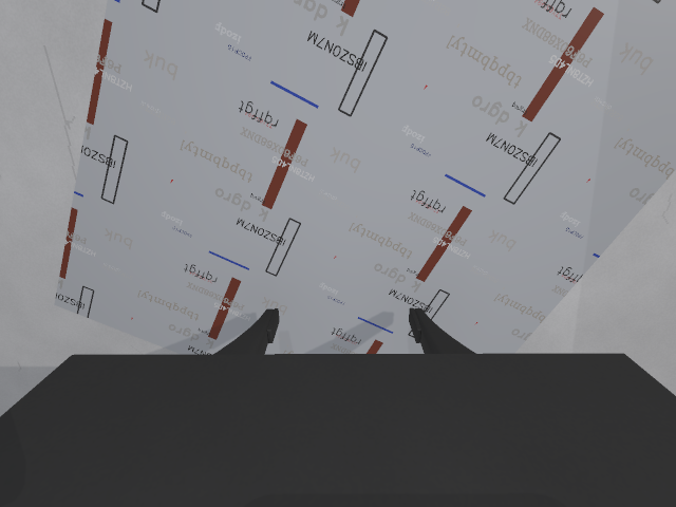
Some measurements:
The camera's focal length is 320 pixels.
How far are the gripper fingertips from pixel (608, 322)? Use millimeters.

123mm

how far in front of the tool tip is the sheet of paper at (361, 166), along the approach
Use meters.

0.008m

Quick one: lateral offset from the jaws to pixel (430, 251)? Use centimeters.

right by 3.7cm

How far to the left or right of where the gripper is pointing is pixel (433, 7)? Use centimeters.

right by 2.9cm

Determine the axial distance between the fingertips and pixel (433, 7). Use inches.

0.3in

